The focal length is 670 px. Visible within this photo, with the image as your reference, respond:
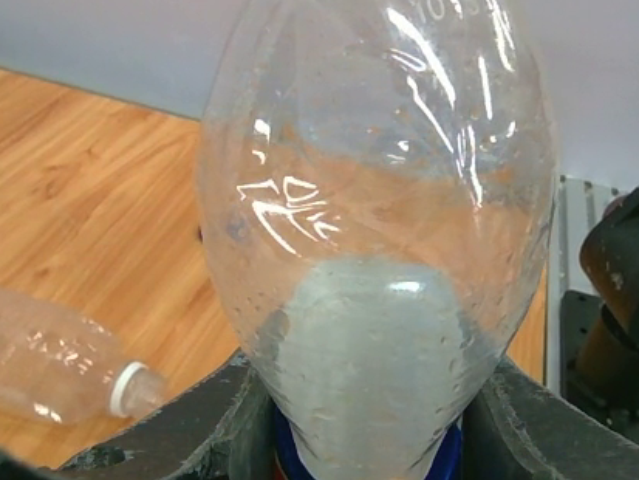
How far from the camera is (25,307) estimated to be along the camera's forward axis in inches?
15.37

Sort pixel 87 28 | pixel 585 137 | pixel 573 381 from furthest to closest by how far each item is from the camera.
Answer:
pixel 87 28
pixel 585 137
pixel 573 381

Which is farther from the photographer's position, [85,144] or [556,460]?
[85,144]

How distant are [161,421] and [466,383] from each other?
0.132 ft

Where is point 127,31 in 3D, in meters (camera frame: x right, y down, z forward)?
(-0.211, -0.231, 0.766)

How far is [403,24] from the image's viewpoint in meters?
0.078

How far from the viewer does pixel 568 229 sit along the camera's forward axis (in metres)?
0.634

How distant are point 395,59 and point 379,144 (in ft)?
0.033

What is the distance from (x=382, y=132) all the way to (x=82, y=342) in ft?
1.110

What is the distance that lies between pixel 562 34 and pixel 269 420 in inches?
24.85

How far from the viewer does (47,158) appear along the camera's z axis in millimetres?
618

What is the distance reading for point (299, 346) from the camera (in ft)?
0.269

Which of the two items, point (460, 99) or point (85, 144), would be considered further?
point (85, 144)

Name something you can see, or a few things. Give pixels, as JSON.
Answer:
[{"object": "clear bottle", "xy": [378, 183]}]

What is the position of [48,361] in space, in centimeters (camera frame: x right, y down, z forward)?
(-14.4, 6.5, 37.2)

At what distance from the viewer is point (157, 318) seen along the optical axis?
0.477m

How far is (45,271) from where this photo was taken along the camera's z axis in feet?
1.643

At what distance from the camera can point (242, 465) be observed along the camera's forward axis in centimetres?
8.5
